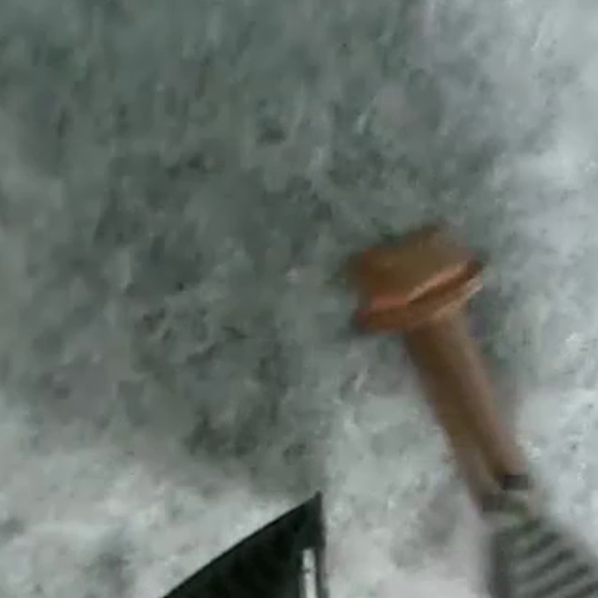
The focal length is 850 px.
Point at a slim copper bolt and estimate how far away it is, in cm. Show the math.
Location: (417, 281)
Endpoints: (406, 238), (458, 464)
Apparent size = √((458 - 406)² + (464 - 238)²) = 232 px
Physical size ≈ 3.7 cm
Depth = focal length × physical size / apparent size = 850 × 3.7 / 232 = 13.6 cm
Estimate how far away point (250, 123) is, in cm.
12.6
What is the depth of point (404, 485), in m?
0.139
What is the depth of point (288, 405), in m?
0.133
